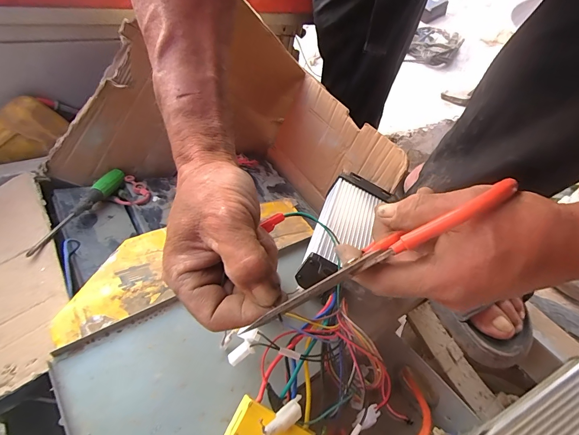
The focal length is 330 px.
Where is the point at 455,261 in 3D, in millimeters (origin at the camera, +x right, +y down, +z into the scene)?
(101, 27, 201)

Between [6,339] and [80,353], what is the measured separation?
0.252ft

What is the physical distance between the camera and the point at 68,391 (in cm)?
25.3

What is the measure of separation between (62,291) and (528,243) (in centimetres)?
37.7

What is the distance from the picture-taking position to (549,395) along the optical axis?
0.322 m

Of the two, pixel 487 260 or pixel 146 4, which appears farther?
pixel 146 4

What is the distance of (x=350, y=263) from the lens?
21.5 cm

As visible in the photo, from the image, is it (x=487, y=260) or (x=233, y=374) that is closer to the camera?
(x=487, y=260)

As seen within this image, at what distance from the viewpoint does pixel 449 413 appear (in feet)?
1.143

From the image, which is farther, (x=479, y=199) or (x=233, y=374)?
(x=233, y=374)

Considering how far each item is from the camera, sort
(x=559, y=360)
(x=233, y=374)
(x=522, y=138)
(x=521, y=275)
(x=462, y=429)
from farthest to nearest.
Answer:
(x=559, y=360)
(x=462, y=429)
(x=233, y=374)
(x=522, y=138)
(x=521, y=275)

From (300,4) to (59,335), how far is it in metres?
0.603

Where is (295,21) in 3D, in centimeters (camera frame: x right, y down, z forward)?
(1.1, -35.8, 60.1)

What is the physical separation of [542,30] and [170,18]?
10.81 inches

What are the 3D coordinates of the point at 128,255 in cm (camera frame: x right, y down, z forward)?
(-17.1, 4.0, 35.0)

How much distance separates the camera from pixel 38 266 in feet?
1.068

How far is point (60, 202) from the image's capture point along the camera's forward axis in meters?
0.414

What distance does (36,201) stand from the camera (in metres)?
0.383

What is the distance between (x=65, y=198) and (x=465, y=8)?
1537 mm

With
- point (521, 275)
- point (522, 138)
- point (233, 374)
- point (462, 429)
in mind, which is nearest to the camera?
point (521, 275)

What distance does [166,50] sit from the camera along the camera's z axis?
252 millimetres

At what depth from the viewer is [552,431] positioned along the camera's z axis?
12.03 inches

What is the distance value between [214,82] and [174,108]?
4.3 centimetres
